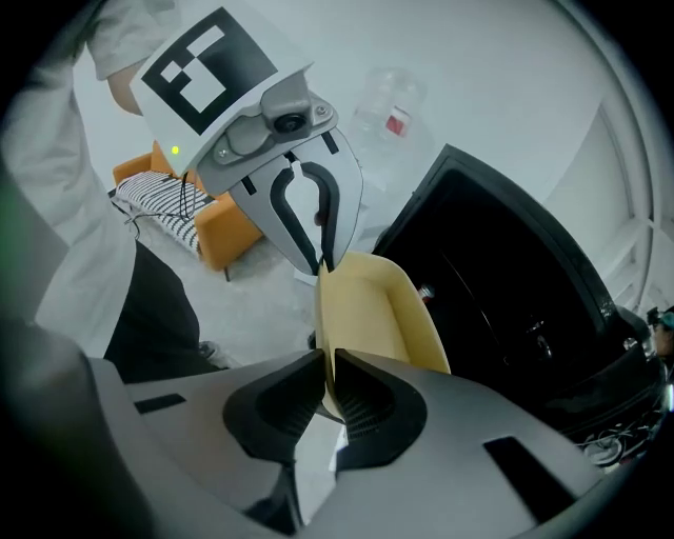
distance camera the container seen at (381, 315)
A. 92 millimetres
B. 176 millimetres
B
Please report the distance between the lens and the surface at (323, 199).
A. 12 millimetres
B. 26 millimetres
C. 119 millimetres
D. 56 millimetres
C
Need to know the nearer one: the surface at (335, 302) or the surface at (255, 234).
A. the surface at (335, 302)
B. the surface at (255, 234)
A
How far is the surface at (277, 297) from me, looking through this camera?
A. 1064 millimetres
B. 1990 millimetres
A
quick check: the surface at (201, 211) or the surface at (320, 310) closer to cam?
A. the surface at (320, 310)
B. the surface at (201, 211)
A
